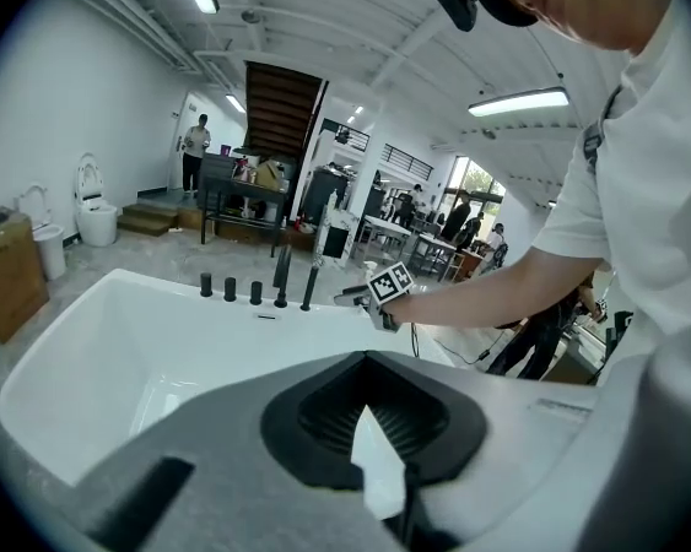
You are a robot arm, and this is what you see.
Guess how far the spot at [500, 322] is from the lens. A rough figure will do. -> 0.3 m
Give an estimate of the distance between the spot at [298, 188] and the spot at [221, 152]. A rough figure will do. -> 1.4 m
Estimate the real-world distance between the spot at [421, 225] and the spot at [523, 188]. A rough figure will do. -> 2.7 m
Camera distance of the spot at [298, 188]? A rough figure will do. -> 2.7 m
